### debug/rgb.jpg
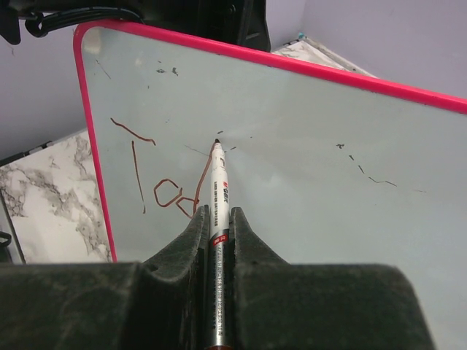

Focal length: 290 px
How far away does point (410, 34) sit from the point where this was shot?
55.1cm
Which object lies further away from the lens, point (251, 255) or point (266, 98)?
point (266, 98)
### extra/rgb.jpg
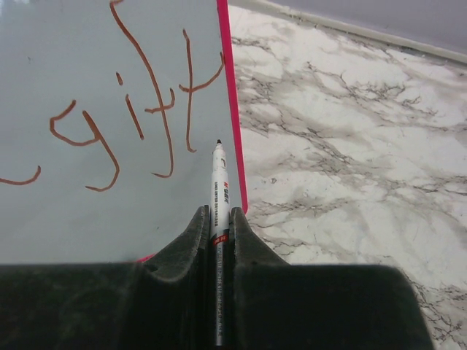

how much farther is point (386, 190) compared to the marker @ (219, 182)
19.5cm
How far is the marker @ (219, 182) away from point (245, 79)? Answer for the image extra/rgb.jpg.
29.5cm
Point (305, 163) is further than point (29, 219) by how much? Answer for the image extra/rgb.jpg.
16.3cm
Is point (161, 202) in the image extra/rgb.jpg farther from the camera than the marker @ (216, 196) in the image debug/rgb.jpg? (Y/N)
Y
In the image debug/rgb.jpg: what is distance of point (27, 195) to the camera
43.2cm
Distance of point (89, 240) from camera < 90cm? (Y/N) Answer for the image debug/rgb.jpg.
Y
